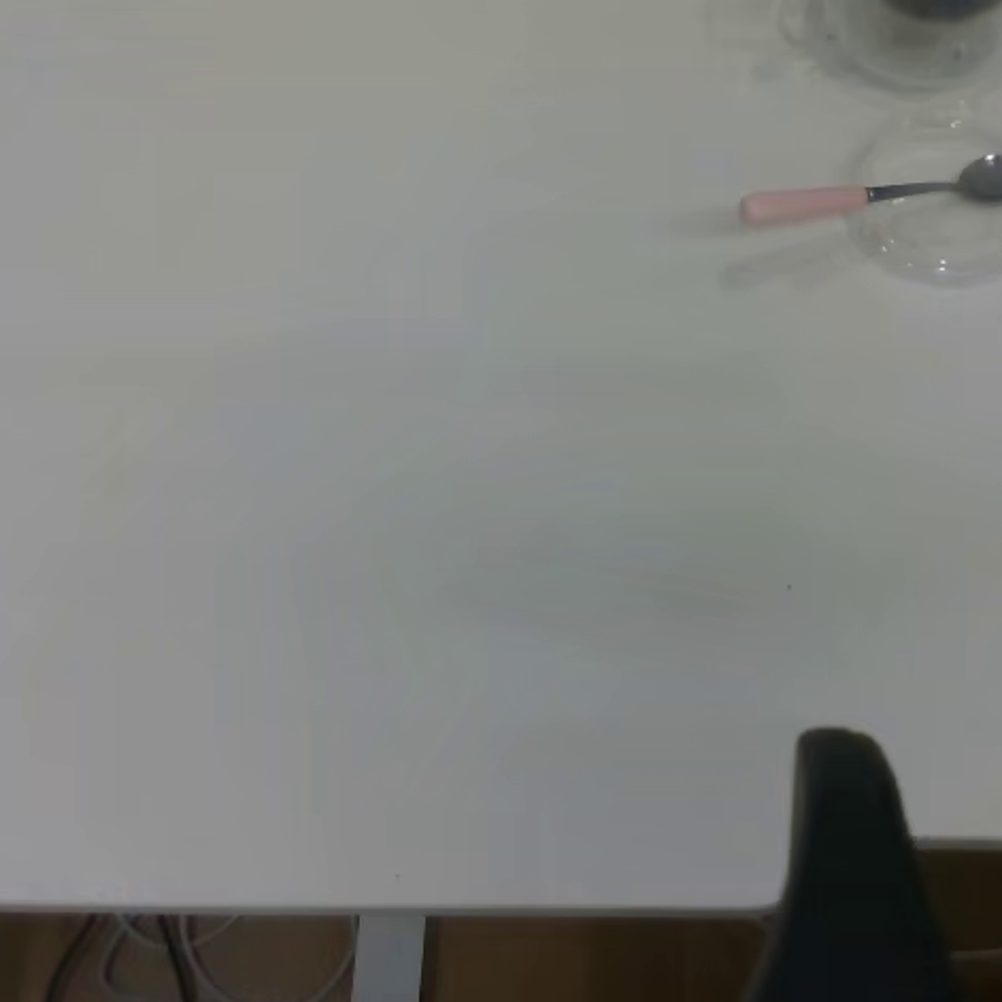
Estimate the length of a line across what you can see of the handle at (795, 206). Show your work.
Physical size ~ 5.6 cm
Edges: (740, 210), (868, 201)
Size in pixels = sqrt((868 - 740)**2 + (210 - 201)**2) = 128 px
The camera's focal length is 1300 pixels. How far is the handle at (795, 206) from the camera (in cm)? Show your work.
Distance from the camera = focal length * physical size / size in pixels = 1300 * 5.6 / 128 = 56.9 cm
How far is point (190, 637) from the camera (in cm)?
48.7
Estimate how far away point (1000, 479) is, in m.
0.511
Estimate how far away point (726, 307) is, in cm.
54.8
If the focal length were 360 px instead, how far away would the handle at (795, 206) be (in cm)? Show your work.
Distance from the camera = focal length * physical size / size in pixels = 360 * 5.6 / 128 = 15.7 cm
